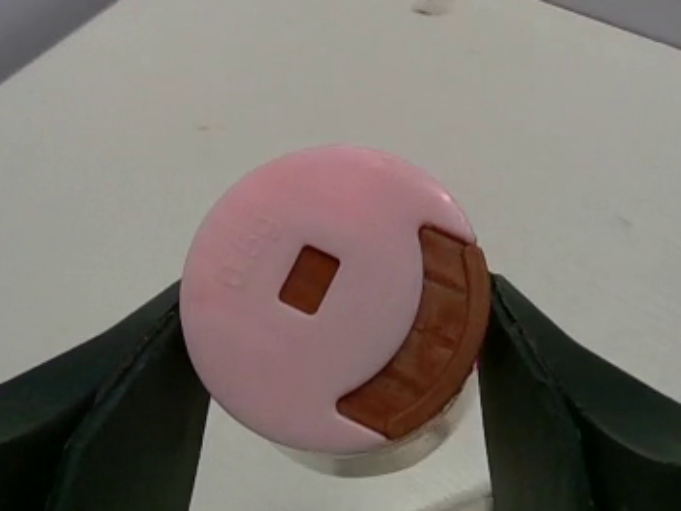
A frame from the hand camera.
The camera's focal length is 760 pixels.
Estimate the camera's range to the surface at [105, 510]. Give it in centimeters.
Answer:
approx. 9 cm
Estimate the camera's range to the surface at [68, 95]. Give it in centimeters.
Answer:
approx. 64 cm
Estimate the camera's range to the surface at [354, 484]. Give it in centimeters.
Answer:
approx. 40 cm
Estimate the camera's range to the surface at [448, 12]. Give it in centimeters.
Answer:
approx. 62 cm
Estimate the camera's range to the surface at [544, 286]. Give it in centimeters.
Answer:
approx. 45 cm
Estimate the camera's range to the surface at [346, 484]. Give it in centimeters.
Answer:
approx. 40 cm
